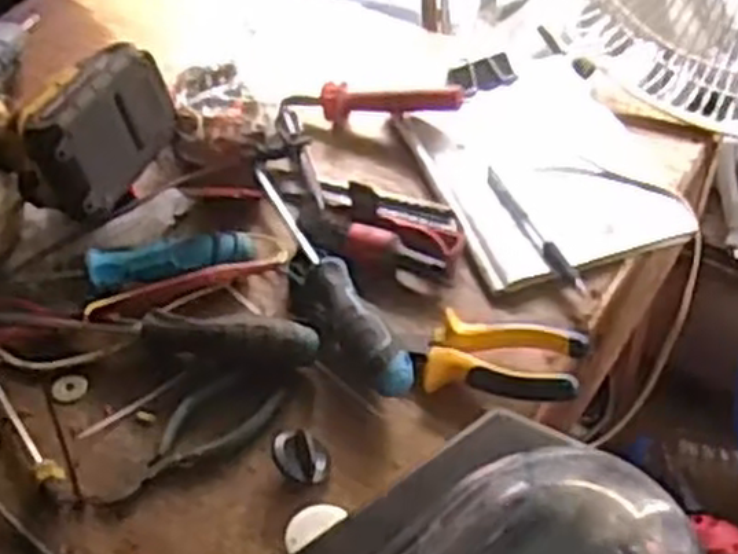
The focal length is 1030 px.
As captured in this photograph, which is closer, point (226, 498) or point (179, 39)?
point (226, 498)

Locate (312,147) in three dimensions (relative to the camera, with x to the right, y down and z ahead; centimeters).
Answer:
(-4.3, -9.8, 80.3)

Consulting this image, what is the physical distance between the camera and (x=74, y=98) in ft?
2.25

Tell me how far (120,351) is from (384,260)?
0.18 metres

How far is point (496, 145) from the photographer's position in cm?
77.1

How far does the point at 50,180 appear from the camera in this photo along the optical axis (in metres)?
0.69

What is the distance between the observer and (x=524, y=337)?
2.079 feet

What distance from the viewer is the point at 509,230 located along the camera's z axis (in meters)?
0.71

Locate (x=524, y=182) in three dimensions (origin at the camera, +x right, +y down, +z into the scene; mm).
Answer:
(111, -66, 740)

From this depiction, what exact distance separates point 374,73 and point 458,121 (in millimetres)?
101

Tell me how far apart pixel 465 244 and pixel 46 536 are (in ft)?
1.08

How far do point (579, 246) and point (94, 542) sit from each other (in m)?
0.36

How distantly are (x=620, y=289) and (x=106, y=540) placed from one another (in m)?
0.37

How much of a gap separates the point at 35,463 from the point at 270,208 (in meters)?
0.25

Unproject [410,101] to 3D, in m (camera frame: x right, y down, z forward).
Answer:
(0.031, -0.130, 0.782)

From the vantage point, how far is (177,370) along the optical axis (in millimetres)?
665

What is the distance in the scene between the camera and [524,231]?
2.314 feet

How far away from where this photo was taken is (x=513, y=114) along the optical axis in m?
0.79

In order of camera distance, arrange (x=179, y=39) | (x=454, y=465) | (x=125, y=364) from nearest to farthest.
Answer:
(x=454, y=465) → (x=125, y=364) → (x=179, y=39)

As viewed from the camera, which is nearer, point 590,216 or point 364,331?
point 364,331

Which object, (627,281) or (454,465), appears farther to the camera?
(627,281)

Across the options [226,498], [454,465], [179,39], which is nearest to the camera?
[454,465]

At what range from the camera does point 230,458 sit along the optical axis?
61.4 cm
